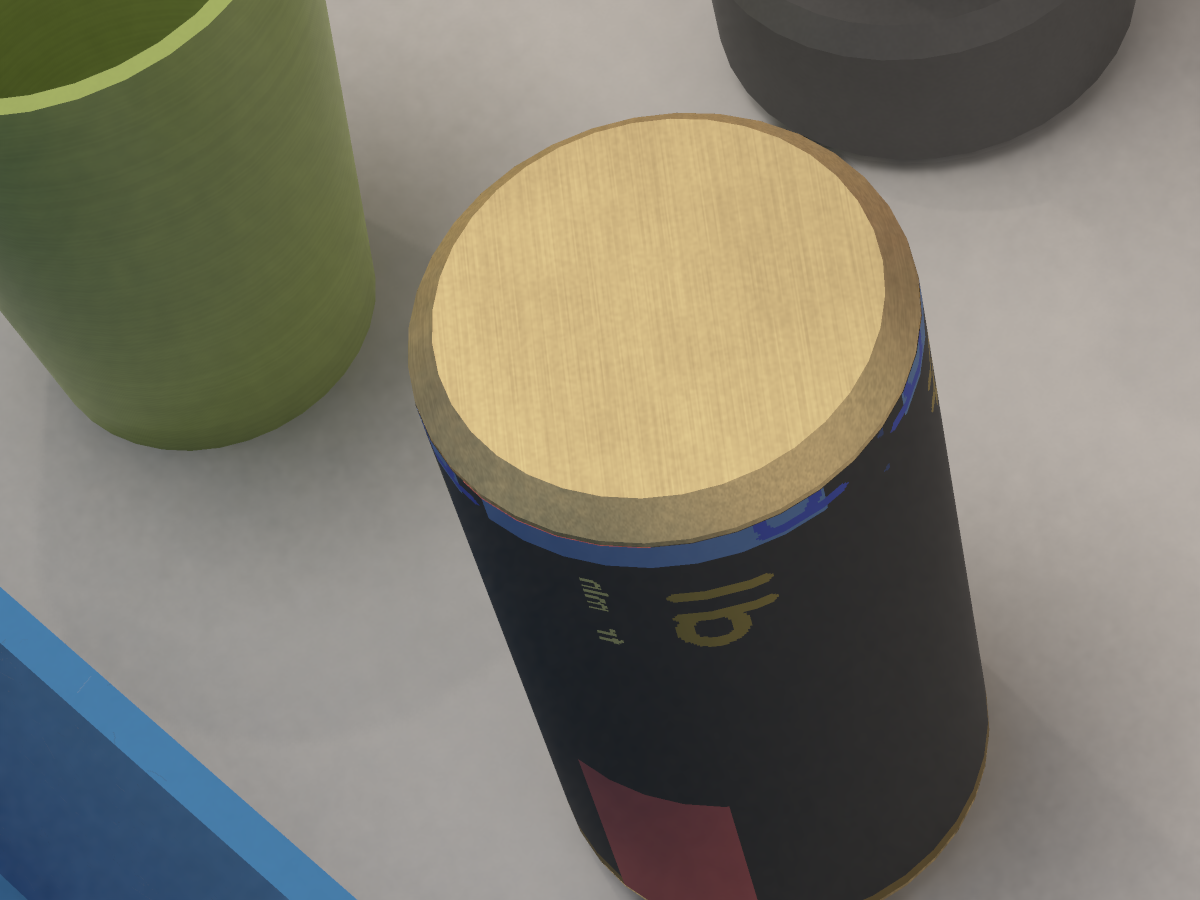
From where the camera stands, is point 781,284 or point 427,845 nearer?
point 781,284

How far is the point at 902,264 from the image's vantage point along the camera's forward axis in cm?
45.8

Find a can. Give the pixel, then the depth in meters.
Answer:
[712, 505], 0.443 meters

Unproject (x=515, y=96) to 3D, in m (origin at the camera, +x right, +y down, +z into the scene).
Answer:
(-0.015, -0.062, 0.637)

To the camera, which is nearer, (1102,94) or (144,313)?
(144,313)

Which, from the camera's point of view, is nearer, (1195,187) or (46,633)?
(46,633)

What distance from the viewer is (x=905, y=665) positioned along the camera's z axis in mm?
494

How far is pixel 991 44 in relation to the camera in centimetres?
58.8

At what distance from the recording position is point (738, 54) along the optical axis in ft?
2.020

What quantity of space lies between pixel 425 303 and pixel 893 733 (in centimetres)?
9.3

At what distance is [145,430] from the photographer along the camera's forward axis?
23.76 inches

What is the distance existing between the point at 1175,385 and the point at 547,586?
6.22 inches

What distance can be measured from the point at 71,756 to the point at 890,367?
113 mm

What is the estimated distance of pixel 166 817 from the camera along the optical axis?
1.282 ft

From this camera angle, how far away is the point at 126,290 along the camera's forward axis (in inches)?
21.97

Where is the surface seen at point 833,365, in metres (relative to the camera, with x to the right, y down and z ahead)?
(0.029, -0.010, 0.449)

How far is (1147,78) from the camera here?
617 millimetres

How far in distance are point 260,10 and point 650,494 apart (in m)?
0.120
